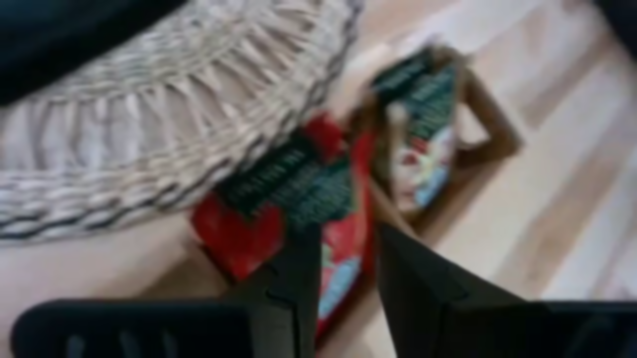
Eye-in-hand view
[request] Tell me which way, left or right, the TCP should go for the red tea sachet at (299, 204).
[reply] Left
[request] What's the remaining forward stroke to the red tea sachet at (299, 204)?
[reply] 0.5 inches
